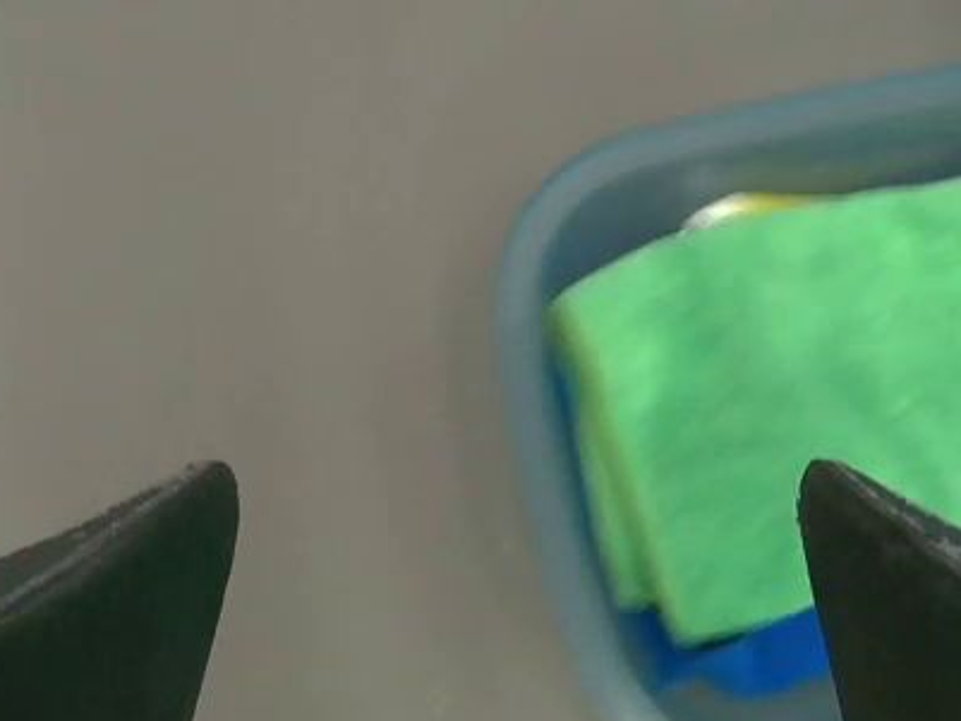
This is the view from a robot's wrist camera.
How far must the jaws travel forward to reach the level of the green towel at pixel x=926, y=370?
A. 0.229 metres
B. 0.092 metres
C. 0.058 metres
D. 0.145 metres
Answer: D. 0.145 metres
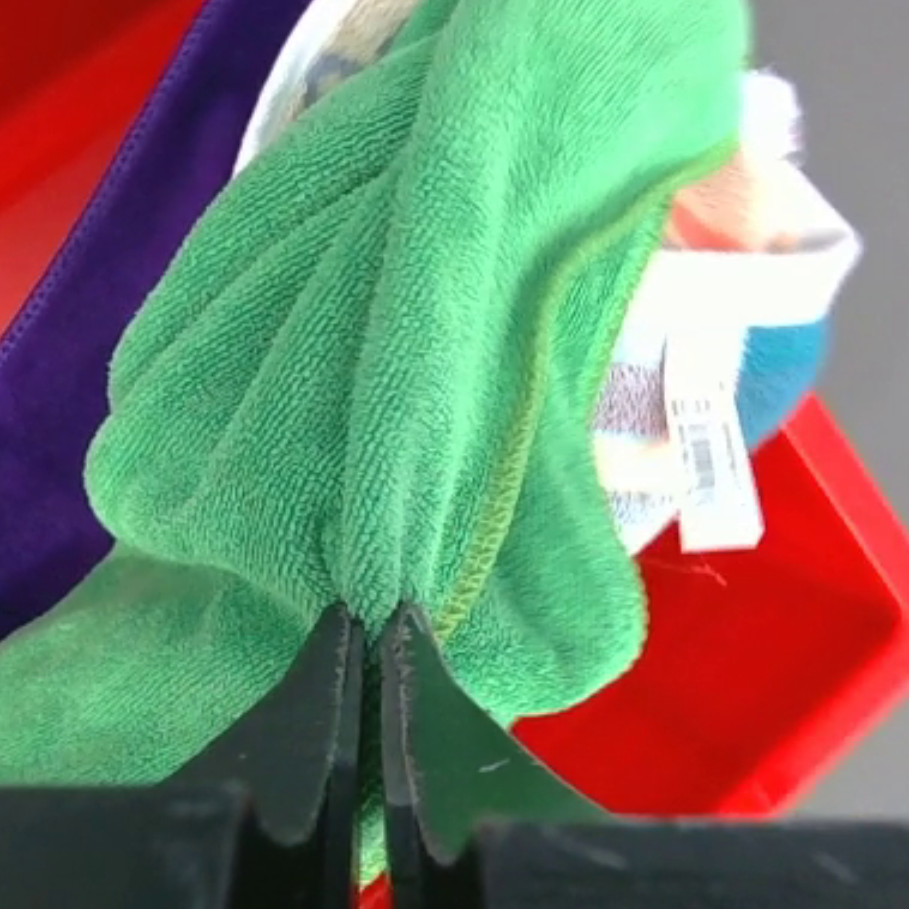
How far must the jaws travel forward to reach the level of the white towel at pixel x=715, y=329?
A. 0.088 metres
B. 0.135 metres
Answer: A. 0.088 metres
